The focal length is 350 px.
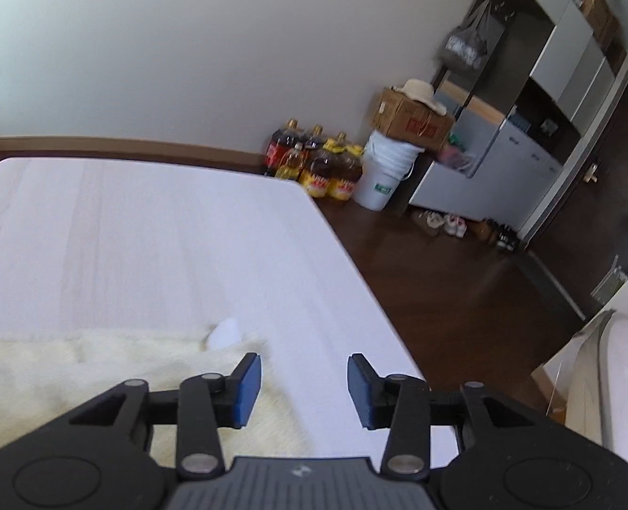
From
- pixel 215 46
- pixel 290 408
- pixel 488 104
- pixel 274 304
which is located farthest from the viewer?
pixel 488 104

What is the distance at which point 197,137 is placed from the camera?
1.625 metres

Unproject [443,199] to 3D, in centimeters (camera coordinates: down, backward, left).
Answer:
(-37.1, -215.2, -84.5)

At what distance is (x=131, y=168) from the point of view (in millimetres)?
352

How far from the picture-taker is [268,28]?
1365 millimetres

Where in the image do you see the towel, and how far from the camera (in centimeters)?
(43, 371), 15.6 centimeters

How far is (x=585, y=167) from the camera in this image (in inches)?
91.75

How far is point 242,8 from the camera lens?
125.2cm

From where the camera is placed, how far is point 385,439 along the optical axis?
0.730 feet

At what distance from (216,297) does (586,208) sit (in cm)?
325.8

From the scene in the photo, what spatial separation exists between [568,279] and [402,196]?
1.777 meters

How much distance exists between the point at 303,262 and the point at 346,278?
0.046 m

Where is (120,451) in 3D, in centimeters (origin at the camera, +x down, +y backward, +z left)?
(3.7, -5.2, 3.7)

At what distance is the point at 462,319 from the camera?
5.185ft

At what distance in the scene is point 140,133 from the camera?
147.9cm

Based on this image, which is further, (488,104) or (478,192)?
(478,192)

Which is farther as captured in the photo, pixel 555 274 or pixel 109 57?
pixel 555 274

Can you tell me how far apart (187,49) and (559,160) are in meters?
2.944
